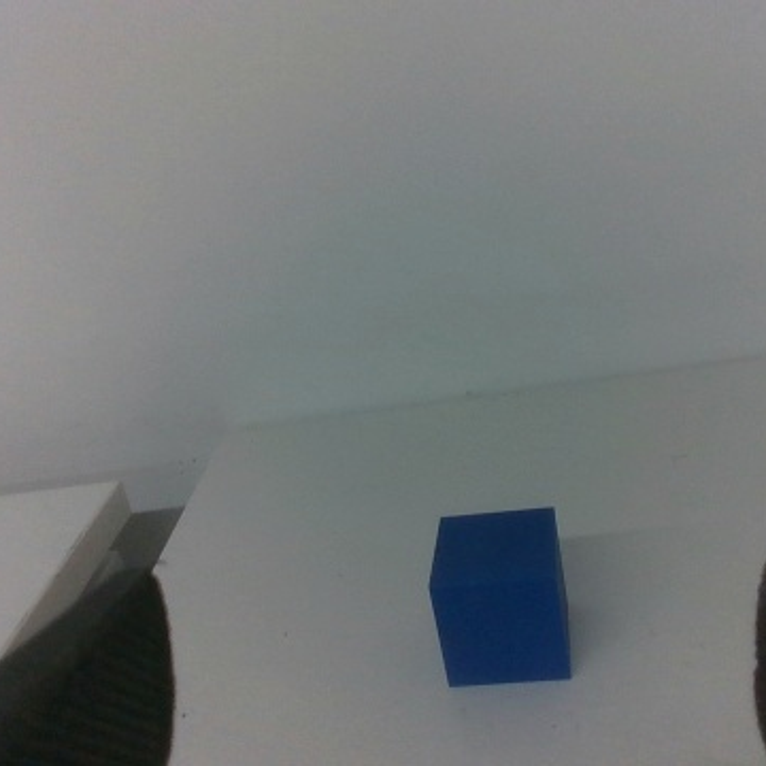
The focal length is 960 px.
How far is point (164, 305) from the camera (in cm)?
63.1
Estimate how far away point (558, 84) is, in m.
0.558
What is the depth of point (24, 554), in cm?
55.5
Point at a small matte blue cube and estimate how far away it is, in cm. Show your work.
Position in the image: (501, 605)
Opposite edges: (492, 514), (505, 682)
Span in the image = √((505 - 492)² + (682 - 514)²) = 169 px
Real span ≈ 6.8 cm
Depth = focal length × real span / span in the image = 960 × 6.8 / 169 = 38.6 cm
